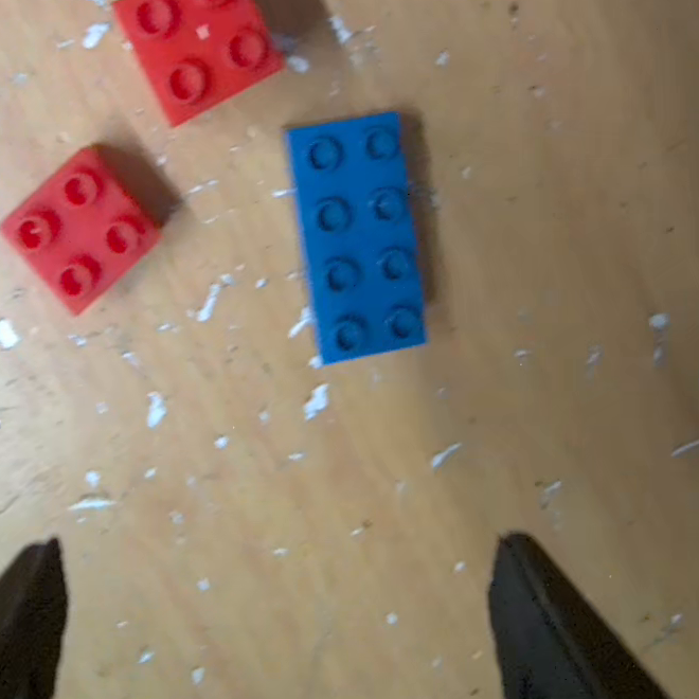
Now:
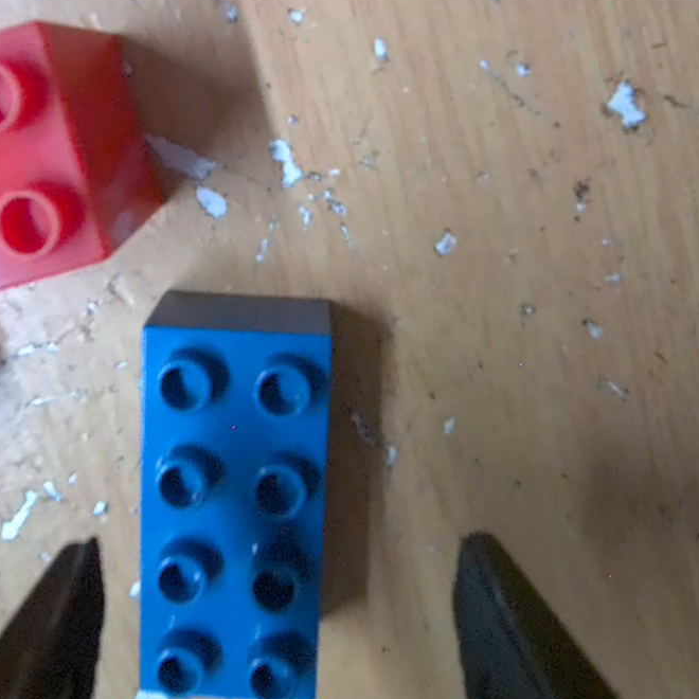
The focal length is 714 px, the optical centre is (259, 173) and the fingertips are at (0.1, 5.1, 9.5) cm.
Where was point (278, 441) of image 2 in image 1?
[380, 178]
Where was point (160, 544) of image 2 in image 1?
[322, 260]
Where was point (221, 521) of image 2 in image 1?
[355, 237]
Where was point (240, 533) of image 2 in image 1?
[367, 241]
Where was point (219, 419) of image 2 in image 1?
[343, 176]
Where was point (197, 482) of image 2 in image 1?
[338, 214]
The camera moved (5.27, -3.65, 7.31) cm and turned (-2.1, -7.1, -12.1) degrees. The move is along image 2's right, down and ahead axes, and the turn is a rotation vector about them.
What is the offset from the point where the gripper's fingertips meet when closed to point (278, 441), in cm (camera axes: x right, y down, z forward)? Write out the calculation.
Same point in image 1: (380, 178)
Lens distortion: small
With the camera's turn undone = (380, 178) rotated by (2.1, 7.1, 12.1) degrees = (472, 187)
Disparity in y = 187 - 441 = -254 px
Pixels from centre = 187 - 173 = 14 px
Depth = (focal length × move down - pixels from centre × move ahead) / disparity = (714 × (-3.65) - 14 × 7.31) / (-254) = (-2606.1 - 102.34) / (-254) = -2708.44 / (-254) = 10.7 cm
Right of the camera ≈ 0.3 cm
Down from the camera ≈ 3.7 cm
Offset = (right, down, depth) - fingertips = (0.3, 3.7, 10.7) - (0.1, 5.1, 9.5) = (0.2, -1.4, 1.2) cm
If I closed now, would that point be between the fingertips? no
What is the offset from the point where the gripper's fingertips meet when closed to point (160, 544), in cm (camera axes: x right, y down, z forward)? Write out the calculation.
Same point in image 1: (322, 260)
Lens distortion: small
With the camera's turn undone = (322, 260) rotated by (2.1, 7.1, 12.1) degrees = (394, 256)
Disparity in y = 256 - 544 = -288 px
Pixels from centre = 256 - 173 = 83 px
Depth = (focal length × move down - pixels from centre × move ahead) / disparity = (714 × (-3.65) - 83 × 7.31) / (-288) = (-2606.1 - 606.73) / (-288) = -3212.83 / (-288) = 11.2 cm
Right of the camera ≈ -1.6 cm
Down from the camera ≈ 5.4 cm
Offset = (right, down, depth) - fingertips = (-1.6, 5.4, 11.2) - (0.1, 5.1, 9.5) = (-1.7, 0.3, 1.7) cm
If I closed now, would that point be between the fingertips? maybe
